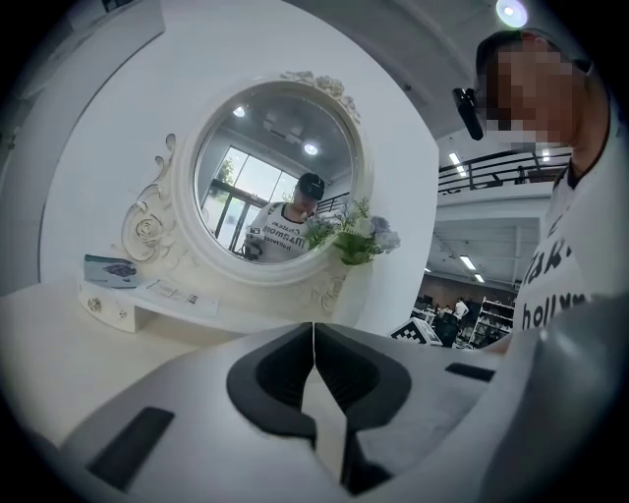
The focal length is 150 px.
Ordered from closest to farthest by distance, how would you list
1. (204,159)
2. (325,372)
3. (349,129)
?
(325,372) < (204,159) < (349,129)

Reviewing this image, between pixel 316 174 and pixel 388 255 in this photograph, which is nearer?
pixel 316 174

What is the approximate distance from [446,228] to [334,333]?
3538 millimetres

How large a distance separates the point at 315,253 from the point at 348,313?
0.174m

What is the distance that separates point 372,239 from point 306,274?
0.187 m

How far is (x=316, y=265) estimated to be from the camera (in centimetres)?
39.2

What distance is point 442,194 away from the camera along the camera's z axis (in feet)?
7.774

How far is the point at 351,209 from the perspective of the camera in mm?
316

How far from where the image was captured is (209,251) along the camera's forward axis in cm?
29.1

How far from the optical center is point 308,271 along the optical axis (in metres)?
0.384

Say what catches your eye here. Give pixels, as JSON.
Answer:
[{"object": "round mirror", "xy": [275, 182]}]

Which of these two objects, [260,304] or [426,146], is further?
[426,146]

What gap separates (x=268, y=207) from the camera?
375mm

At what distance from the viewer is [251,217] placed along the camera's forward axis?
35.8 centimetres

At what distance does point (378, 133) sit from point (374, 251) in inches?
20.37

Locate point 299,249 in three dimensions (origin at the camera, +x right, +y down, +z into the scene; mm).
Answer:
(-36, -5, 403)

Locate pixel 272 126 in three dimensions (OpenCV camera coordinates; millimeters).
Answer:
(-116, -366, 352)

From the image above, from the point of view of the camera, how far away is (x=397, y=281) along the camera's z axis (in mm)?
594
